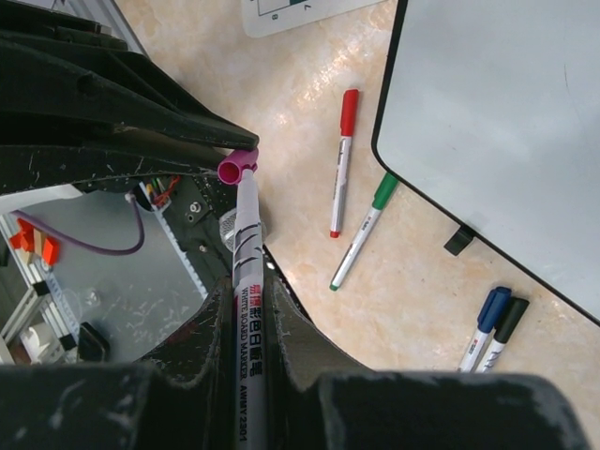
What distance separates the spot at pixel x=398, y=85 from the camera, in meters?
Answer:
0.267m.
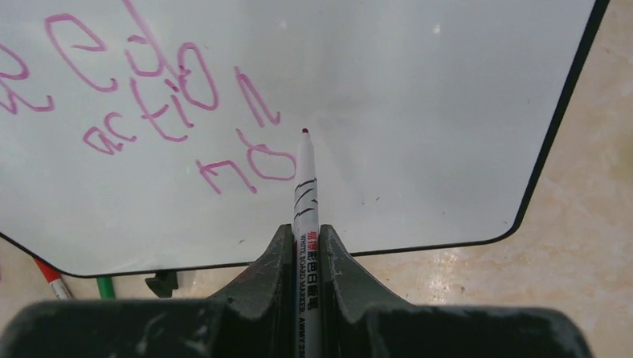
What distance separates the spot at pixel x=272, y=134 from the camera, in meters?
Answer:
0.202m.
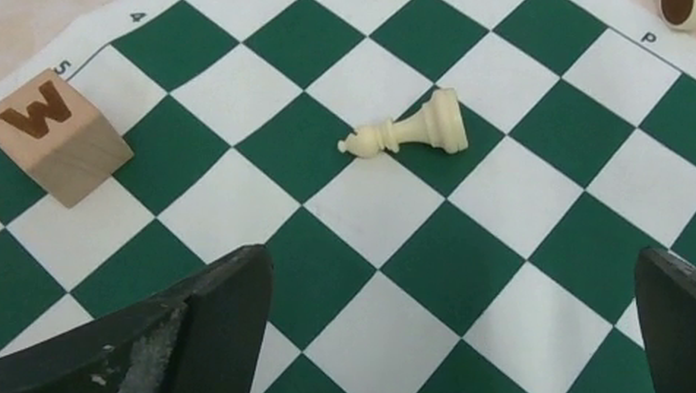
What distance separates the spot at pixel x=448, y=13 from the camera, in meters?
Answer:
0.269m.
